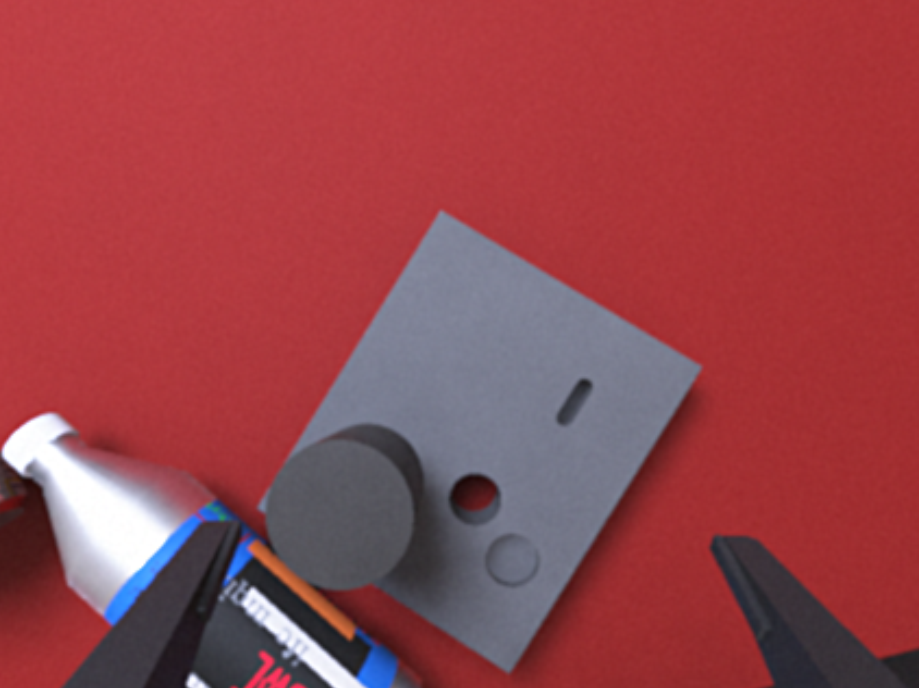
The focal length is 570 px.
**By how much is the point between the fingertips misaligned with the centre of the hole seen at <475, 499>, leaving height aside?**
3 cm

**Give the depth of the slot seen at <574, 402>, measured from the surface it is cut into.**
1 cm

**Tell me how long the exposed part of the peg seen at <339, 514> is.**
7 cm

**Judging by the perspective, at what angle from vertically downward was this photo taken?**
3 degrees

